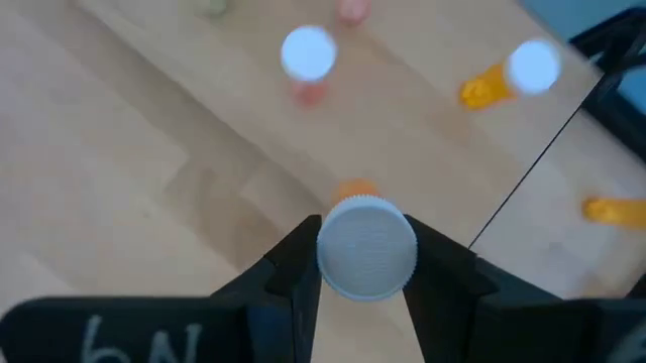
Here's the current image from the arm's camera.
1. Estimate how far from the lens the spot at pixel (370, 348) is.
Options: 77.7 cm | 44.0 cm | 24.9 cm
24.9 cm
2. Distance, the spot at pixel (275, 37) to the spot at pixel (203, 229)?
Options: 14.8 cm | 28.3 cm
14.8 cm
3. Please give distance of the orange bottle at (611, 211) from the spot at pixel (187, 180).
Options: 33.4 cm | 128.3 cm | 65.5 cm
33.4 cm
4. How far into the scene is the spot at pixel (187, 180), counting from the camera?
Options: 16.5 cm | 56.0 cm | 37.3 cm | 24.8 cm
24.8 cm
5. depth of the spot at pixel (203, 229) relative to the spot at pixel (426, 179), how much more
Options: 1.7 cm | 3.6 cm
3.6 cm
6. depth from camera for the orange bottle at (611, 211)
Options: 25.5 cm | 10.1 cm | 16.1 cm | 40.5 cm
25.5 cm
7. Would you say the spot at pixel (480, 239) is behind the spot at pixel (275, 37), depth-wise, from the camera's view?
Options: No | Yes
Yes
8. Please tell me the depth of the spot at pixel (445, 155) as seen from the camera.
Options: 37.2 cm | 21.4 cm
21.4 cm
